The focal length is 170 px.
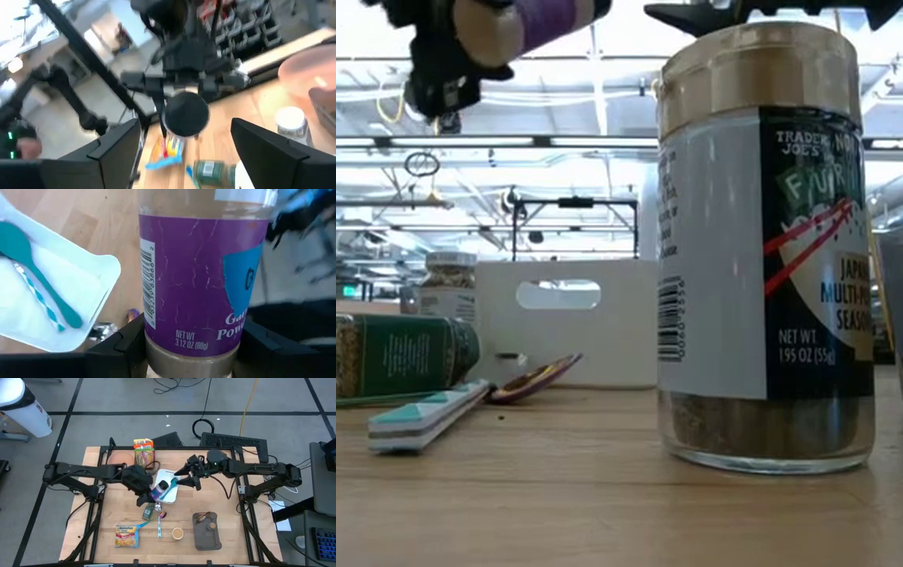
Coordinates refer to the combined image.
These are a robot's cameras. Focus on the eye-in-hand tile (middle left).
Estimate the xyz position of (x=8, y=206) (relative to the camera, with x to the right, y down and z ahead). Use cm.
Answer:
(-20.1, -9.9, 21.2)

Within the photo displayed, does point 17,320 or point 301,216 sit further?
point 301,216

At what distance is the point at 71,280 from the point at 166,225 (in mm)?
275

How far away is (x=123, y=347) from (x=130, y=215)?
378 mm

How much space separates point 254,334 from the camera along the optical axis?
70 millimetres

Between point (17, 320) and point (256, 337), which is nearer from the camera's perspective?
point (256, 337)

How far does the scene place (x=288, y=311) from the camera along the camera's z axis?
2.268 ft

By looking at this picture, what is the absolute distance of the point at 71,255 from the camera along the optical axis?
26.3cm

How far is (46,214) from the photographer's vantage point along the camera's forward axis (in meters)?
0.289

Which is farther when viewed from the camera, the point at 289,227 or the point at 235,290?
the point at 289,227

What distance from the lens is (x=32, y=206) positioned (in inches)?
11.04

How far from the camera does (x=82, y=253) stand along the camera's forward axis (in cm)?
25.2

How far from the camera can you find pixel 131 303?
1.053 feet

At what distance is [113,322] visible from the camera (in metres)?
0.293

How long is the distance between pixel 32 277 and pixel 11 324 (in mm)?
66

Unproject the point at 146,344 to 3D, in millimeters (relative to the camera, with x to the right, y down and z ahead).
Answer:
(-11, 27, 78)

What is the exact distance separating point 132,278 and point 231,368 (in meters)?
0.288
